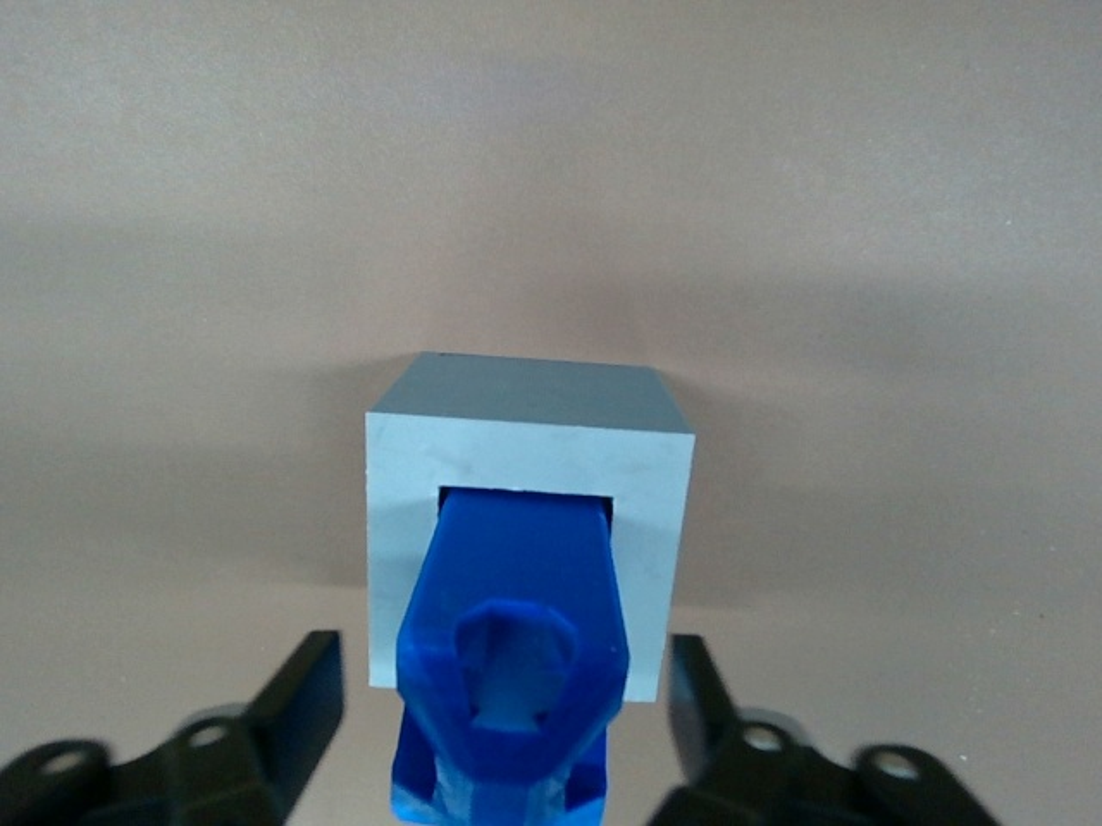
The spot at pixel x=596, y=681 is 143 millimeters above the tabletop.
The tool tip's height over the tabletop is 117 millimeters.
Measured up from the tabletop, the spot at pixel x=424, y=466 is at 80 millimeters.
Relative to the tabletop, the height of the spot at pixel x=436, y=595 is 128 millimeters.
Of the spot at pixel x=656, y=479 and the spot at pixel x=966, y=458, the spot at pixel x=656, y=479 is higher.
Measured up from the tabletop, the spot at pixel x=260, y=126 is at 0 millimeters.
